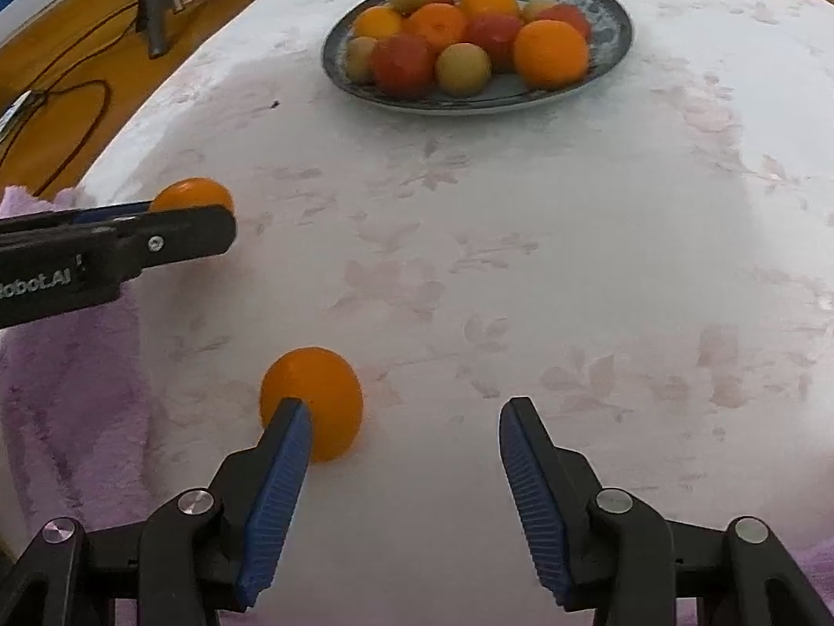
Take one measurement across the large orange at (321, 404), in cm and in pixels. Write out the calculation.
Actual span: about 3.2 cm
Edges: (270, 368), (358, 431)
Span in pixels = sqrt((358 - 270)^2 + (431 - 368)^2) = 108 px
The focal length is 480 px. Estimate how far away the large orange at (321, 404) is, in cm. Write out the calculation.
Distance from the camera = focal length * actual span / span in pixels = 480 * 3.2 / 108 = 14.2 cm
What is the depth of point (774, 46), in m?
0.212
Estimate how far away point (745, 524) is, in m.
0.062
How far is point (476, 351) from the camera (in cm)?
15.8
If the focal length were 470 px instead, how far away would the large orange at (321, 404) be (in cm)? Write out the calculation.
Distance from the camera = focal length * actual span / span in pixels = 470 * 3.2 / 108 = 13.9 cm
